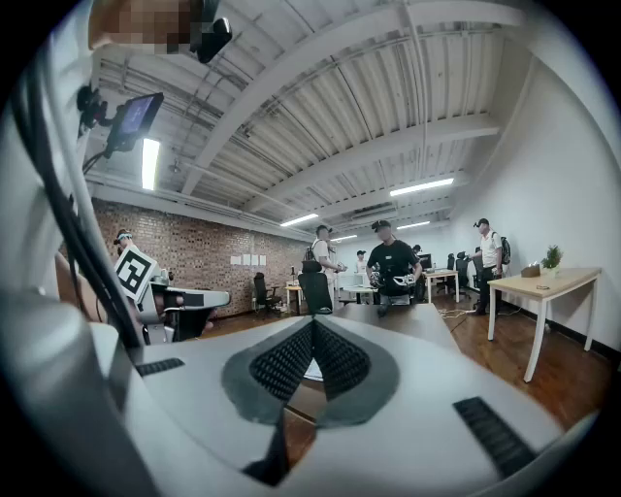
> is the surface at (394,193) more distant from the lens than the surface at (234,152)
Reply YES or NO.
YES
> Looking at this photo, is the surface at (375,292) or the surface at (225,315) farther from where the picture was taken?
the surface at (225,315)
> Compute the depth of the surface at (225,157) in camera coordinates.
2.07 m
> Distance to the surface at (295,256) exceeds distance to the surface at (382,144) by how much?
3.85 m
